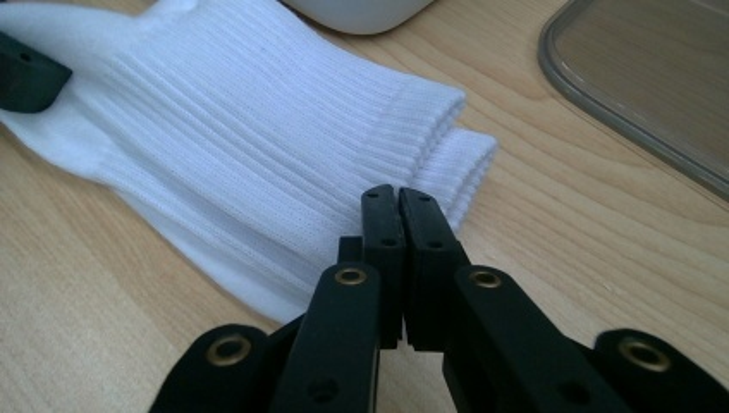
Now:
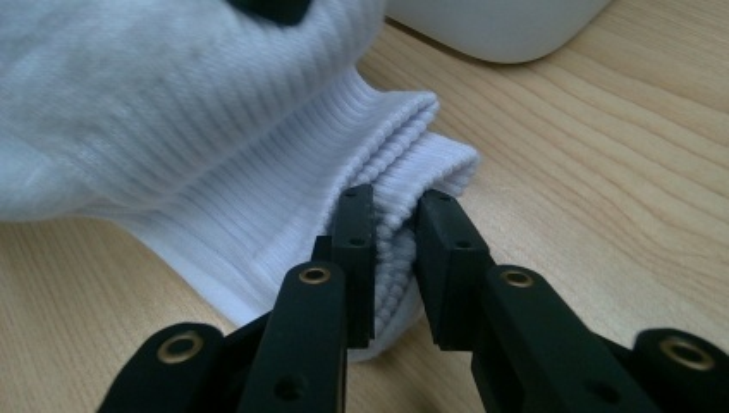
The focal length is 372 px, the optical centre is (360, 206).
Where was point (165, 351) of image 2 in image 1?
on the gripper
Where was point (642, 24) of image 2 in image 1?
[465, 18]
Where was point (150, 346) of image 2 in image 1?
on the gripper
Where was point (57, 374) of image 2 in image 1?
out of view
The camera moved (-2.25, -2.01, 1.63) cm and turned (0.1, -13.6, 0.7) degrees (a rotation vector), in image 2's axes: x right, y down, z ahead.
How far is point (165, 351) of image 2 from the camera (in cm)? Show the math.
In image 1: it moves with the camera, so can't triangulate
Depth by eye ≈ 5.4 cm
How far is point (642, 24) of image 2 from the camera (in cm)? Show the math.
In image 1: (465, 18)
Lens distortion: small
Corrected for the turn = (465, 18) rotated by (-0.1, 13.6, -0.7) degrees = (566, -3)
Parallax in x = 566 - 642 = -76 px
Pixels from centre = 566 - 360 = 206 px
Depth = (focal length * move right - pixels from centre * move ahead) / parallax = (372 * (-2.25) - 206 * 1.63) / (-76) = (-837 - 335.78) / (-76) = -1172.78 / (-76) = 15.4 cm
